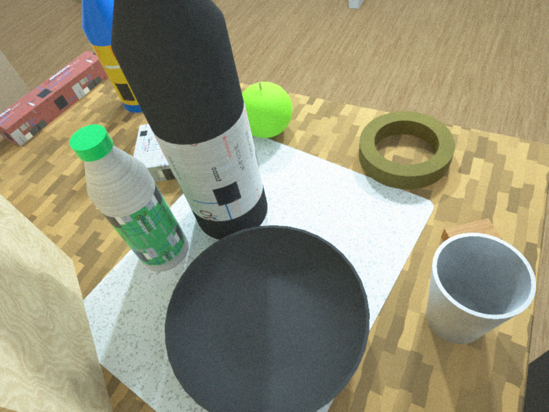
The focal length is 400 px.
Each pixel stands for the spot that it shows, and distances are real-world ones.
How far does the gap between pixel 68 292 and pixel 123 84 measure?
32.1 cm

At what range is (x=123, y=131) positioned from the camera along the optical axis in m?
0.602

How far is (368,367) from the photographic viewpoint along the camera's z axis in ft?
1.177

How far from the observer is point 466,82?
5.400 ft

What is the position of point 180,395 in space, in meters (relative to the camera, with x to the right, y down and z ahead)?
(-0.086, 0.174, 0.363)

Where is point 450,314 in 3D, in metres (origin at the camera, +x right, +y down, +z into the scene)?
(0.138, 0.085, 0.309)

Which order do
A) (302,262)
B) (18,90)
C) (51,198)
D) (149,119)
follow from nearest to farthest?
(149,119), (302,262), (51,198), (18,90)

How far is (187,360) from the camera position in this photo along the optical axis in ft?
1.170

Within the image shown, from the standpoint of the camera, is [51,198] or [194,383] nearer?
[194,383]

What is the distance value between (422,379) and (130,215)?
29.8cm

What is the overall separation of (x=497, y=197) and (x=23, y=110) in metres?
0.670

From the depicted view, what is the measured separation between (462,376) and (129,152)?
1.616ft

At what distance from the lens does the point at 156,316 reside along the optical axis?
0.413 m

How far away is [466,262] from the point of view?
0.348m

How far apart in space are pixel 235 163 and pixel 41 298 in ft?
0.675

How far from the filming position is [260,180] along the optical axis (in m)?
0.433

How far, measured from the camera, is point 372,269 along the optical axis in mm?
414

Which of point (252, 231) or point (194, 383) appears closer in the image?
point (194, 383)

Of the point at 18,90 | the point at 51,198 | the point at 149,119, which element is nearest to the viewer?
the point at 149,119

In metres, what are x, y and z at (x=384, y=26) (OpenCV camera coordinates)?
(0.549, -0.894, 1.970)

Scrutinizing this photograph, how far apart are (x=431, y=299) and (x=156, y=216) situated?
10.27 inches

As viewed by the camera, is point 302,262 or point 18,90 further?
point 18,90

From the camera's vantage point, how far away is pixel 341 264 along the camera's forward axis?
0.386 meters
